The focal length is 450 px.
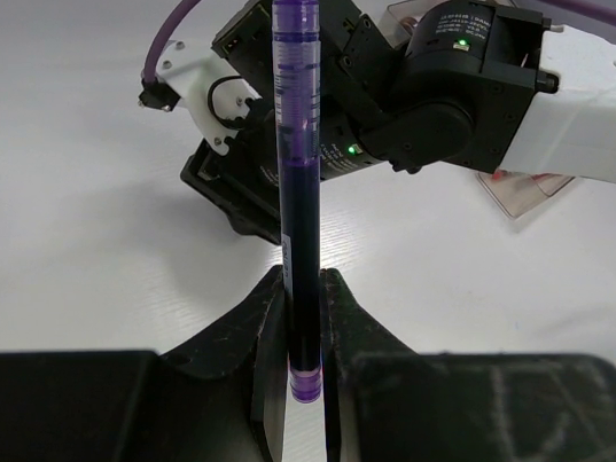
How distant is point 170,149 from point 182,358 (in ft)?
1.320

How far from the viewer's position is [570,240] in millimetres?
571

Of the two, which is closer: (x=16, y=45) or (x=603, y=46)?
(x=603, y=46)

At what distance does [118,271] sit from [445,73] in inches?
12.03

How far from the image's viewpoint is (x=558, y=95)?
0.644 feet

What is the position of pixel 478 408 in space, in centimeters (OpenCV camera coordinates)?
(1.2, 1.3, 3.1)

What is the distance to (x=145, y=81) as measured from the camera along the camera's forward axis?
298mm

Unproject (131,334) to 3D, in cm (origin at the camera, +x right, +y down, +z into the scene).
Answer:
(-14.2, 8.3, 36.5)

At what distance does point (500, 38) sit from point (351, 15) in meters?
0.079

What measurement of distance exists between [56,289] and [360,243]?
0.915ft

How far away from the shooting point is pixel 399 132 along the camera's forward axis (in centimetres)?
22.3

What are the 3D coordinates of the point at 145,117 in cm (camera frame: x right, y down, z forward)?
(-16.4, -11.4, 45.5)

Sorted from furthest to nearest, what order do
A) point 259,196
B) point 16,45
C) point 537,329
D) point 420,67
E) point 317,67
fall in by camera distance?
point 537,329
point 16,45
point 259,196
point 420,67
point 317,67

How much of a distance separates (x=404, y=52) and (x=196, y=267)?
0.253 metres

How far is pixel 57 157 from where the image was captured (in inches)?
16.11

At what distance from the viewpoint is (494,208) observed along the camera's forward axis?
55.2cm

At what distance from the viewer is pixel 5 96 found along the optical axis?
41.8 centimetres

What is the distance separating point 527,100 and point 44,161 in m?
0.392

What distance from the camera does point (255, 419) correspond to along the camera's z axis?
73 mm

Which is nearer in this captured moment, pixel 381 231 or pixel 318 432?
pixel 318 432

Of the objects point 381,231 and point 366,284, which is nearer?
point 366,284

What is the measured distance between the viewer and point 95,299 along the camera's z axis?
0.368 metres

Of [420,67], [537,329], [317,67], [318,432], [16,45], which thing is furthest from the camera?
[537,329]
